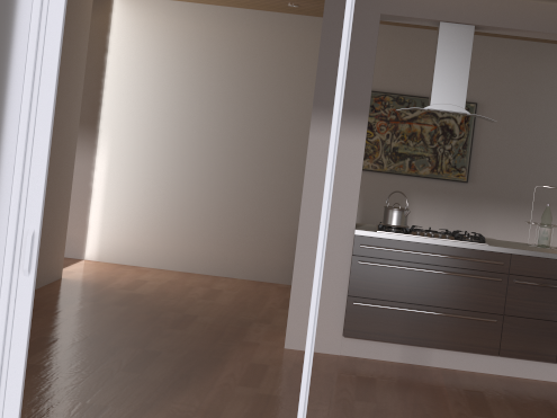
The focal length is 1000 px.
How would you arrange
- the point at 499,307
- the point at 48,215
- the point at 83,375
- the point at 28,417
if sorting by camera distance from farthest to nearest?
the point at 48,215 > the point at 499,307 > the point at 83,375 > the point at 28,417

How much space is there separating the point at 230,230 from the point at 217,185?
18.5 inches

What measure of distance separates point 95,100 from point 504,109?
13.5 ft

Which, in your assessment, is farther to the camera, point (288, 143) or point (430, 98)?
point (288, 143)

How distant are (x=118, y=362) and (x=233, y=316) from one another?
1.98 meters

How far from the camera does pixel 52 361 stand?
6.13 meters

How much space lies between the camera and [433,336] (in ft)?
22.9

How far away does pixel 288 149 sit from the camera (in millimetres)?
10005

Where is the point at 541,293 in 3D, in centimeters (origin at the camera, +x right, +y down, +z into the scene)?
(183, 59, 689)

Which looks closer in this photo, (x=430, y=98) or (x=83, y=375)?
(x=83, y=375)

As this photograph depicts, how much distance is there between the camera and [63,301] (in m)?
8.00

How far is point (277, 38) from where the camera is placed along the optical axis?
9.94 meters

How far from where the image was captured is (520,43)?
31.9 feet

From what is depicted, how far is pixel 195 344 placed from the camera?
6.99m

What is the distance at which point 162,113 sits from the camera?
1010 cm

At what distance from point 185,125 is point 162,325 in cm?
309

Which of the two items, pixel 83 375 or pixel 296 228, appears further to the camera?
pixel 296 228

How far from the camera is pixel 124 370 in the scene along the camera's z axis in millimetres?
6095

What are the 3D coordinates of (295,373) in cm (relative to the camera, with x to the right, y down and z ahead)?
(11, 105, 646)

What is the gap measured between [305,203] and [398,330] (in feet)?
3.63

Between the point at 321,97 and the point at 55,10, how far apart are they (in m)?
3.52

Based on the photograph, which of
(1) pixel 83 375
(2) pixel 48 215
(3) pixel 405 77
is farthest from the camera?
(3) pixel 405 77

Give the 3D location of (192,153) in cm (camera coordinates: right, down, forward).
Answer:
(-86, -56, 1010)
